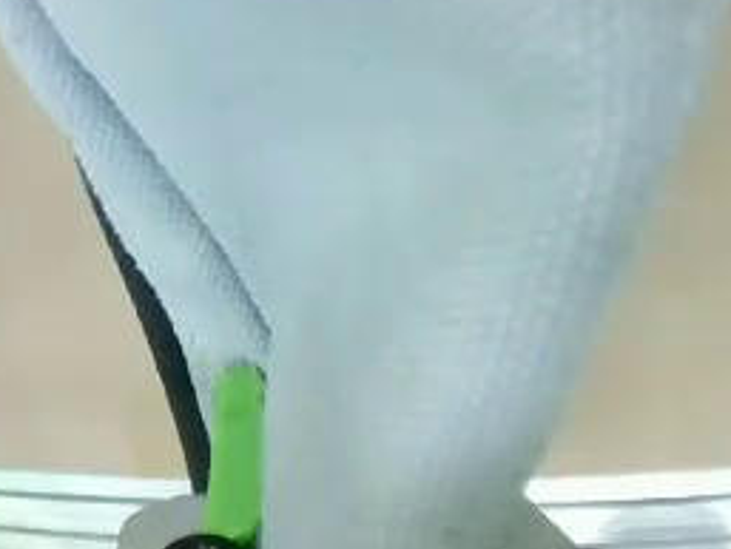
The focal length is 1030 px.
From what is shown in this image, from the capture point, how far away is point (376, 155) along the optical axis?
90 mm

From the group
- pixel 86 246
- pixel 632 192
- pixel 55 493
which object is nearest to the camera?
pixel 632 192

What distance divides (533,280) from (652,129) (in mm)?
16

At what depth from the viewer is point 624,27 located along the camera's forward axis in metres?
0.08

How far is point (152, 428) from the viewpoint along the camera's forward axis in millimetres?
352

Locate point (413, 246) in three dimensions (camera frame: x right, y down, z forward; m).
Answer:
(0.004, -0.002, 0.088)

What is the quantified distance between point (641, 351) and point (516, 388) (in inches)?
8.99

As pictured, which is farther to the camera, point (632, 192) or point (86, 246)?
point (86, 246)

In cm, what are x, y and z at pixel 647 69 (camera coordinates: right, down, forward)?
(2.2, -1.6, 7.7)

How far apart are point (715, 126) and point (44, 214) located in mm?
206

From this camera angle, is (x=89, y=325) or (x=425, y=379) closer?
(x=425, y=379)

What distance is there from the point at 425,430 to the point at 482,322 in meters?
0.01

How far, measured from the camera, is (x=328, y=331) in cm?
9.4

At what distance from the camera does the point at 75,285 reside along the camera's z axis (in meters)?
0.33

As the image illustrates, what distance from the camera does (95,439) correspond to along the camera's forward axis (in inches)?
14.23

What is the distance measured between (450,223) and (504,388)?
1.5 centimetres

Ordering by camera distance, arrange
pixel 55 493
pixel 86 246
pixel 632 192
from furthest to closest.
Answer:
pixel 55 493
pixel 86 246
pixel 632 192

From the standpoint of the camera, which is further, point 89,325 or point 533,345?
point 89,325

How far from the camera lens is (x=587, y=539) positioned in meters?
0.53

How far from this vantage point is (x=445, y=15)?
80 millimetres

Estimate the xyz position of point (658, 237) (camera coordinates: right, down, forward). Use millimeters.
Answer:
(84, -10, 286)

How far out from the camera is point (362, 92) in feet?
0.29
